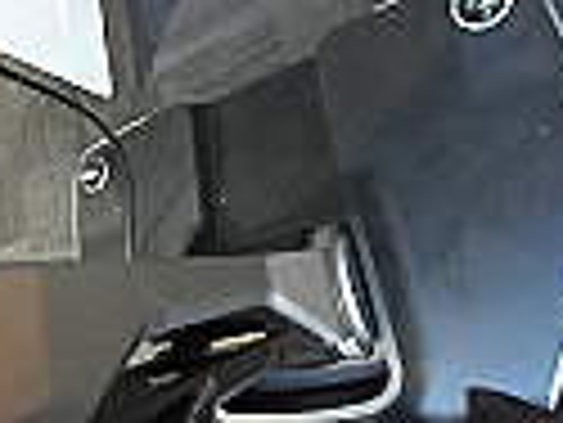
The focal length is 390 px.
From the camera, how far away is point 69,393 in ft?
0.38

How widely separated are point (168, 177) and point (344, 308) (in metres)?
0.33

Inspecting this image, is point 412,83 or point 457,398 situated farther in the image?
point 412,83

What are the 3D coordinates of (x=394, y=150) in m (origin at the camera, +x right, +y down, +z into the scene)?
(0.119, -0.064, 0.419)

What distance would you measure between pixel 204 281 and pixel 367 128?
0.30m

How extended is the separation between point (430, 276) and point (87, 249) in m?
0.47

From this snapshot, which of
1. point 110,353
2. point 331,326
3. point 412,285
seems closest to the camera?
point 110,353

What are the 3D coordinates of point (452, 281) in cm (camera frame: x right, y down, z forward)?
(16.0, 6.5, 37.0)

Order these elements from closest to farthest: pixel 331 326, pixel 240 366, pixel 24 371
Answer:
pixel 24 371 < pixel 240 366 < pixel 331 326

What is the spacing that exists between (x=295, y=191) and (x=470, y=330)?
241 millimetres

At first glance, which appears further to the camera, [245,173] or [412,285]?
[245,173]

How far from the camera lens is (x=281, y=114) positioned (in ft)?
1.74

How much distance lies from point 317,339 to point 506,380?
0.18 metres

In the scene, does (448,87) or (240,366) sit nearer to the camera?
(240,366)

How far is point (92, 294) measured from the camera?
0.443 ft

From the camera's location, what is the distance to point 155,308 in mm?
160

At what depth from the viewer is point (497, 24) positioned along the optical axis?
0.40m

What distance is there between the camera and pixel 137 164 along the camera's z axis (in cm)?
57.0

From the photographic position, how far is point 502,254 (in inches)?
14.13

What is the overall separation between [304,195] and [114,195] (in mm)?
288

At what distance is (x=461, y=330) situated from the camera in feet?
1.18

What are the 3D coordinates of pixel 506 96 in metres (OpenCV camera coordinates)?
(0.217, -0.111, 0.384)

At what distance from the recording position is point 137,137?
0.58m
